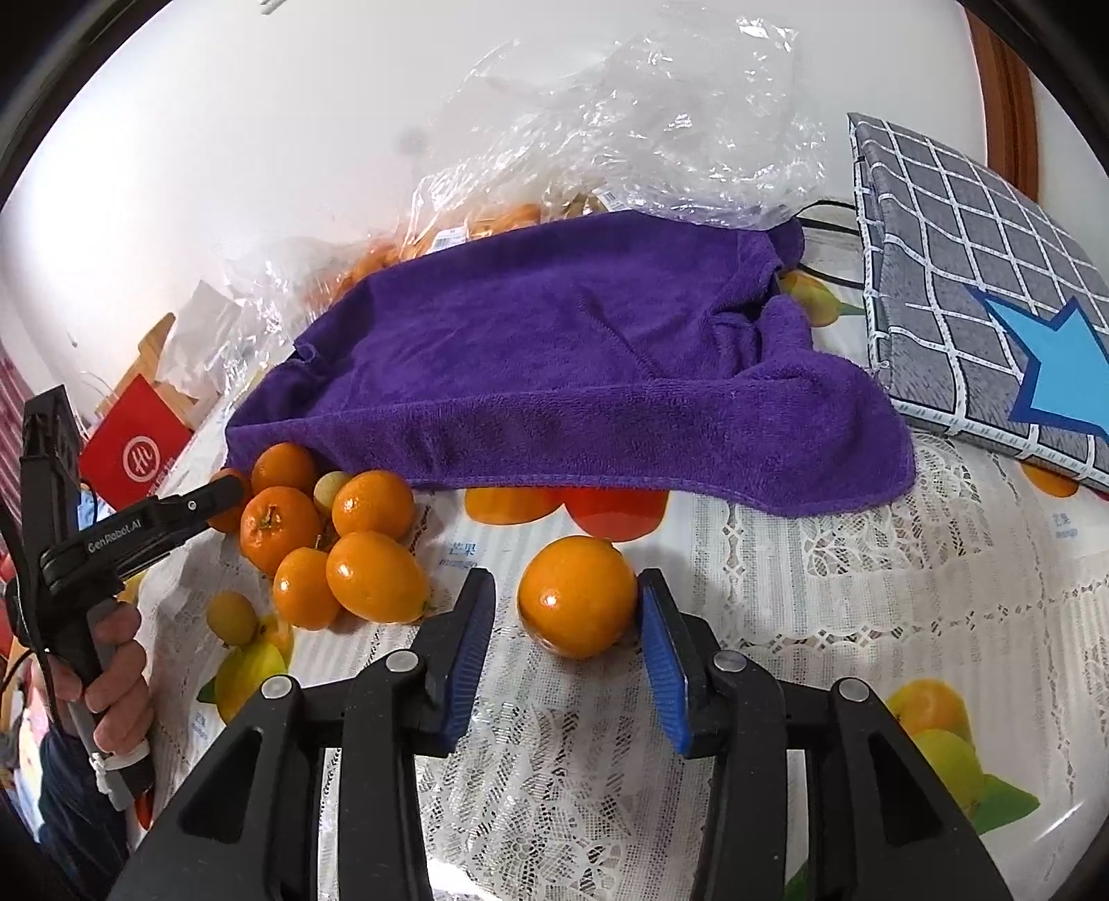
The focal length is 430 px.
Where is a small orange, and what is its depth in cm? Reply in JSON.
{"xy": [575, 595], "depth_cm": 10.1}
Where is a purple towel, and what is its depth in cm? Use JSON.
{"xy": [617, 348], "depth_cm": 19.6}
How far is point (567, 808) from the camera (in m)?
0.089
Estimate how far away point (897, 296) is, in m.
0.153
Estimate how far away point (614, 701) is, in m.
0.108
